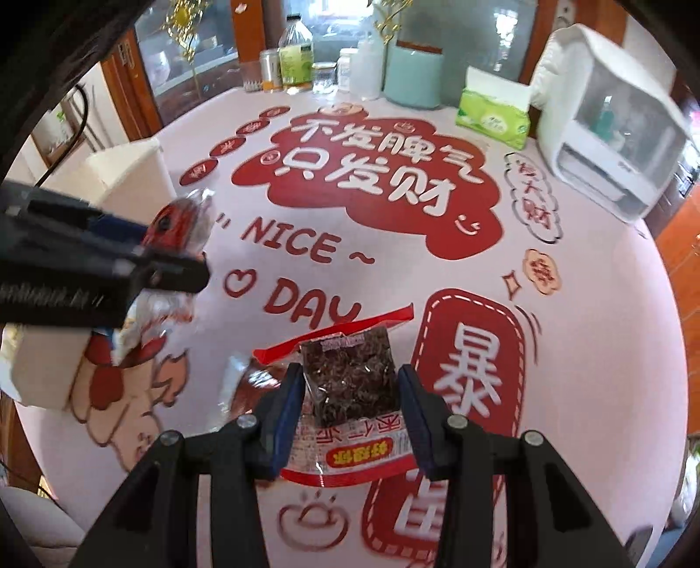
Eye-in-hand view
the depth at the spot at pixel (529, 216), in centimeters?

25.9 centimeters

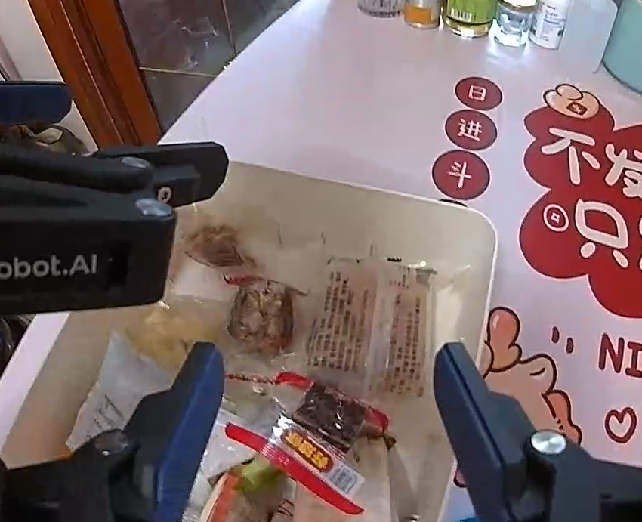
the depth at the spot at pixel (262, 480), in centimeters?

24.4 centimeters

